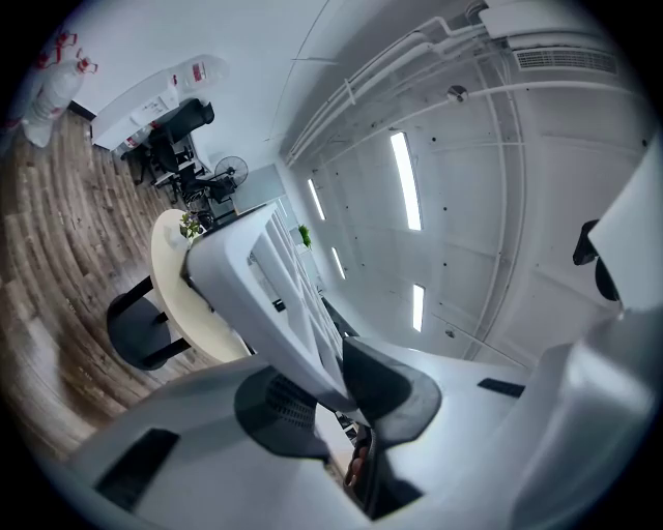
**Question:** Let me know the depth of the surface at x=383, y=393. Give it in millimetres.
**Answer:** 64 mm.

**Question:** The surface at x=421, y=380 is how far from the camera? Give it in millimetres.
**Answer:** 52 mm.

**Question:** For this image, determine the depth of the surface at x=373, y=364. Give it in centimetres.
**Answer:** 7.1 cm.

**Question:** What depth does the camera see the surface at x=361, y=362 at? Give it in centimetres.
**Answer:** 7.9 cm.

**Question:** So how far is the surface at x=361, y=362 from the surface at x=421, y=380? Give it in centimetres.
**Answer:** 3.5 cm.

